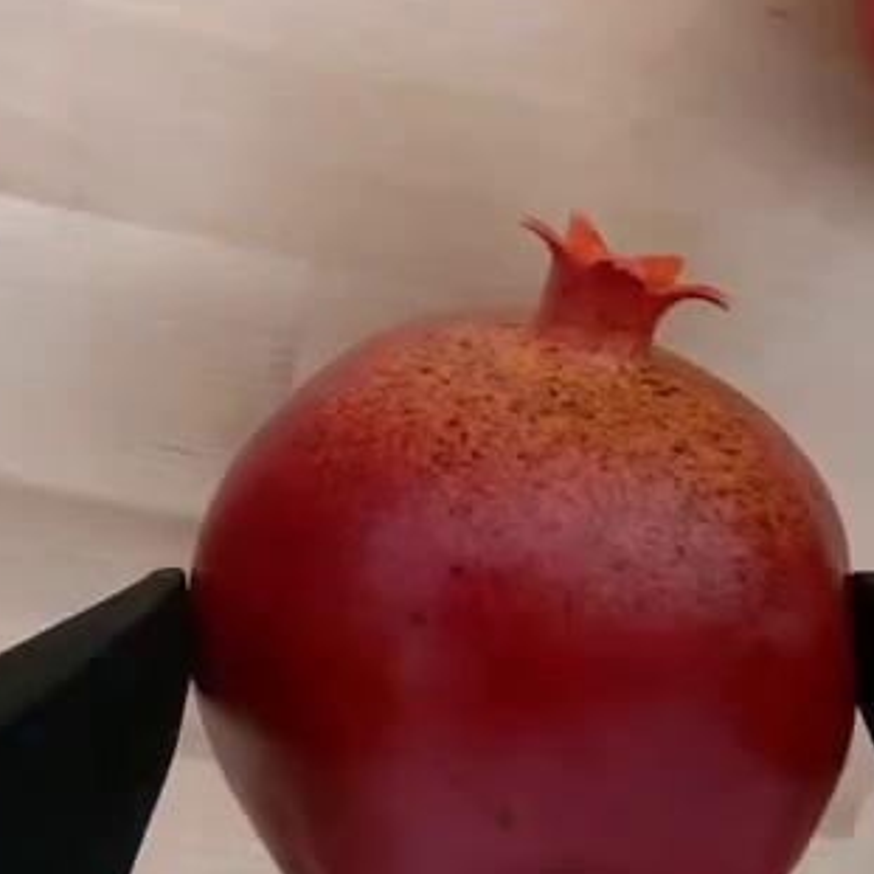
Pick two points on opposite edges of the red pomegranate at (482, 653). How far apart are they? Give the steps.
Real span ≈ 6.9 cm
Endpoints: (234, 787), (816, 474)
Span in pixels = √((816 - 234)² + (787 - 474)²) = 661 px
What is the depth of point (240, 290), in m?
0.135
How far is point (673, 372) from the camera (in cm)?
9.0
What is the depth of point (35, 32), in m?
0.122
